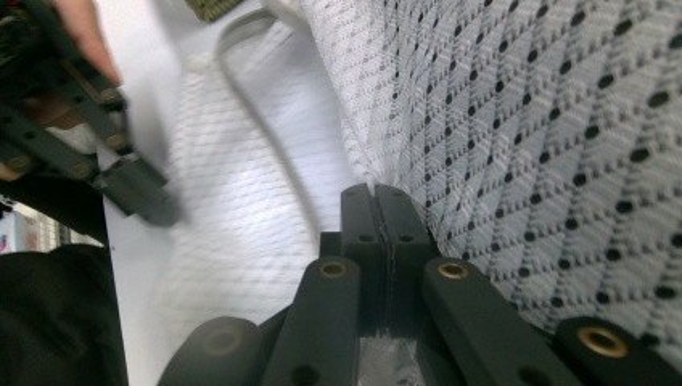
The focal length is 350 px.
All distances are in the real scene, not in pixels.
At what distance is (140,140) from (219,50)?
3.28 inches

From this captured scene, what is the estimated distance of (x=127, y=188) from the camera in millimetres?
172

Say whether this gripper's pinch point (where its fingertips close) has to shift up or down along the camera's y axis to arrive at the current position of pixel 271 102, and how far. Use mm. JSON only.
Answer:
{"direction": "up", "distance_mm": 63}

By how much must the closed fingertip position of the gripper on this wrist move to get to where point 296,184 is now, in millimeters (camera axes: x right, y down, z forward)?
(-31, -13, 64)

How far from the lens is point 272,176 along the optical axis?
18.4 centimetres

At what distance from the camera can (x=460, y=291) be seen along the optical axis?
0.207 feet

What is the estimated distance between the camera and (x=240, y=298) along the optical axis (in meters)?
0.157

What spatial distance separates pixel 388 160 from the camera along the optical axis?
11.9 cm

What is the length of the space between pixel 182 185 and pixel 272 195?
2.41 inches

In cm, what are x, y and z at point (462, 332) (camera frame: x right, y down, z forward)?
(1.9, 2.1, 5.4)

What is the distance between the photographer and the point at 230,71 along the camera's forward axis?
23.5cm

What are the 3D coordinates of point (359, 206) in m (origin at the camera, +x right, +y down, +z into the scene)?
(0.005, 0.004, 0.096)

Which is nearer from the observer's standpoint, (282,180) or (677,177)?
(677,177)

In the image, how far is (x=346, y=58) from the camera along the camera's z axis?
0.453ft

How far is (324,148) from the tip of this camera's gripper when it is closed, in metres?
0.076

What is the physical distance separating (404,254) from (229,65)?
20.9 centimetres

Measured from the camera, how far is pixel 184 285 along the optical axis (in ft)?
0.565

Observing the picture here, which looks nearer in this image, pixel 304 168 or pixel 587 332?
pixel 587 332

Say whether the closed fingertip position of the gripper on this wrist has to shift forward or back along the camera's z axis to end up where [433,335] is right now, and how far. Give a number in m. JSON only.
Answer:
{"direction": "back", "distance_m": 0.045}

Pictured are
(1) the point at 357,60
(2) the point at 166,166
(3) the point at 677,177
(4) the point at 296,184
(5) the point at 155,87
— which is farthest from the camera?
(5) the point at 155,87

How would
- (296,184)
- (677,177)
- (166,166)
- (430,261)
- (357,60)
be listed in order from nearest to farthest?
(677,177) < (430,261) < (357,60) < (296,184) < (166,166)

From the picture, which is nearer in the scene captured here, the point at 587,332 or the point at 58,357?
the point at 587,332

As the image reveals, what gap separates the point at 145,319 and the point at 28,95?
0.120m

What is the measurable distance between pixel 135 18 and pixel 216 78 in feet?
0.482

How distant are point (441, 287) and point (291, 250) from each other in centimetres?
10.5

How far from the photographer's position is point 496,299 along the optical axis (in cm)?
6.1

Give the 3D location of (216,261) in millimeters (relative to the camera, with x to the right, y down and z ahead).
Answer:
(-61, 33, 172)
